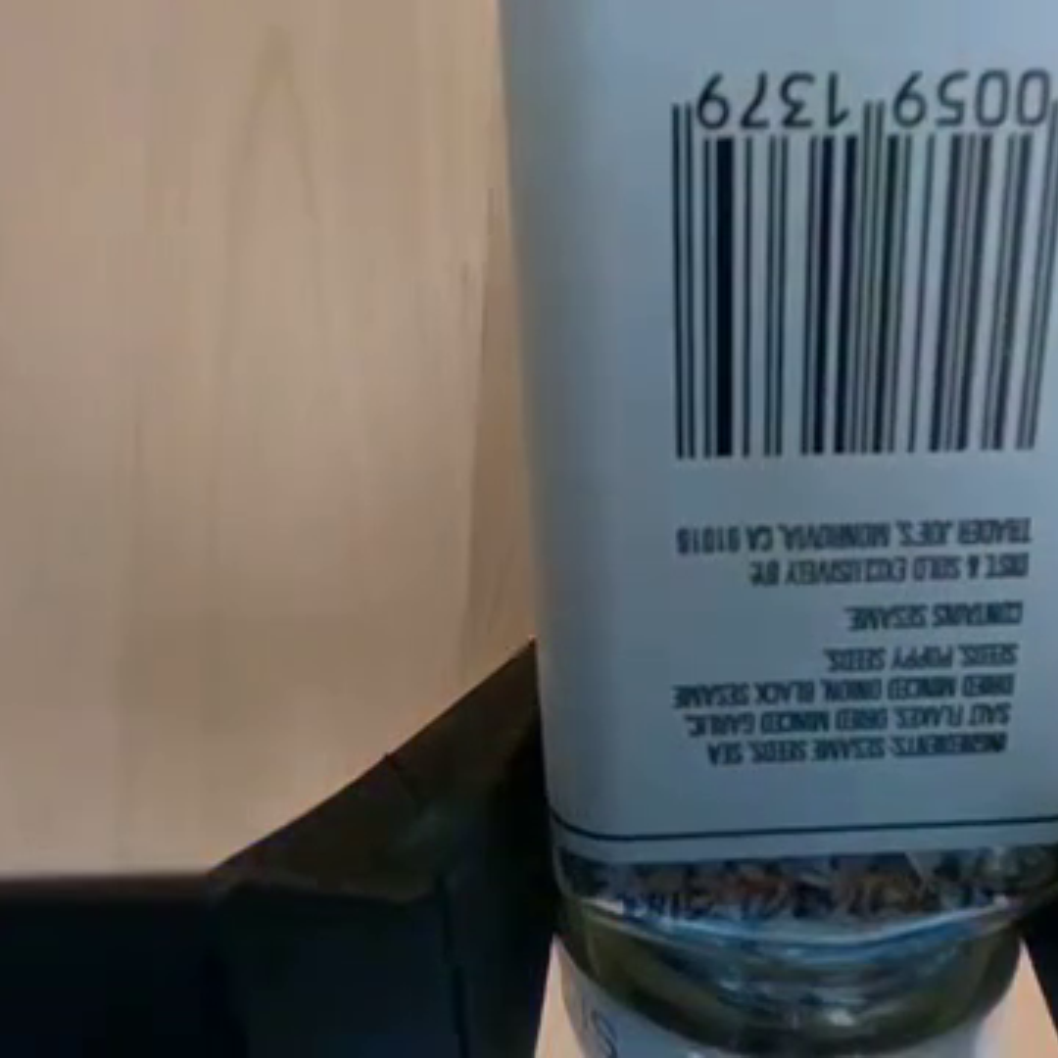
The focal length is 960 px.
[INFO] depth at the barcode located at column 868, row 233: 5.8cm.
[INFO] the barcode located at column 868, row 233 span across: 2.4cm.
